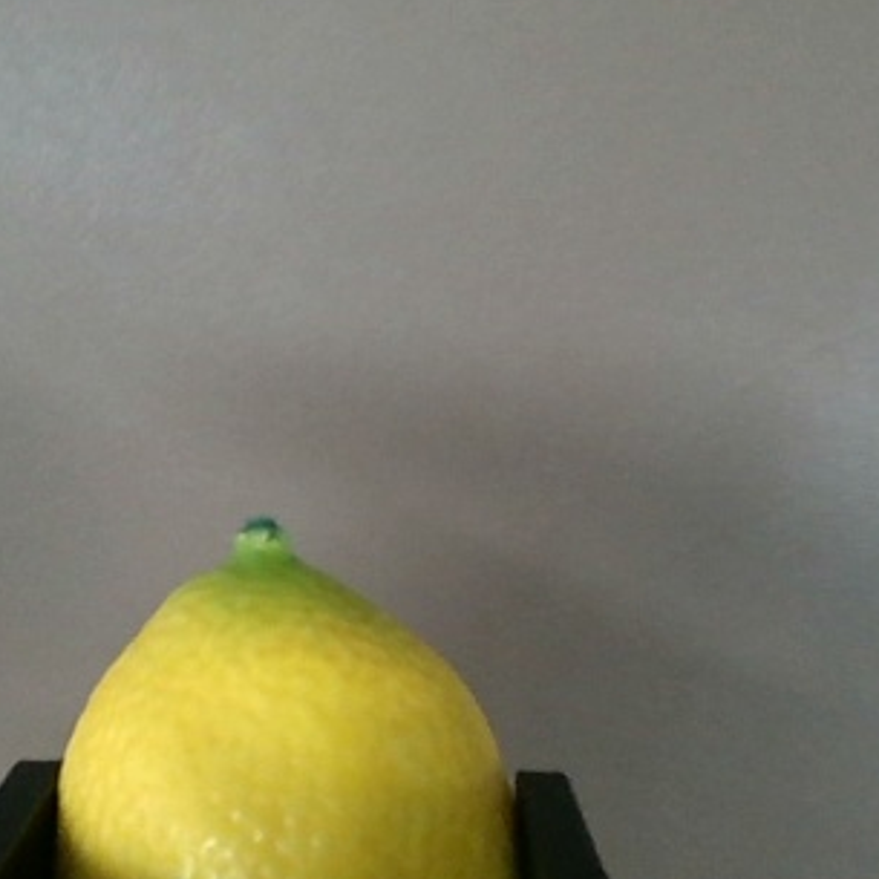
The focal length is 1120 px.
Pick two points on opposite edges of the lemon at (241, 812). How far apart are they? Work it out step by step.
Actual size ≈ 5.9 cm
Opposite edges: (61, 812), (508, 812)
Apparent size = 508 - 61 = 447 px
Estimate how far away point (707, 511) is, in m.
0.303
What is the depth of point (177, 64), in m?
0.286
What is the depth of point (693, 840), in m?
0.315
